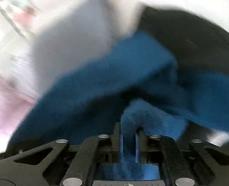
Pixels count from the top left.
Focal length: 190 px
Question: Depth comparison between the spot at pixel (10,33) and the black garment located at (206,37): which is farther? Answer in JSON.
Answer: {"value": "spot at pixel (10,33)"}

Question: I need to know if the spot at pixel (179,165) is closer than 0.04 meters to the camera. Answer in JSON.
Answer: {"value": false}

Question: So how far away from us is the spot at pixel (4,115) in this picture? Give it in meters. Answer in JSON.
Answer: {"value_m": 0.655}

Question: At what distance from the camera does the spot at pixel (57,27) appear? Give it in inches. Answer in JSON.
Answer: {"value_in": 22.4}

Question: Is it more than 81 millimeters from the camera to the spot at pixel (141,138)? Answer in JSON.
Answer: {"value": true}

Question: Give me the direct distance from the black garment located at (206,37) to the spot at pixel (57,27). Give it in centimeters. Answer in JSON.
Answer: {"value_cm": 45.6}

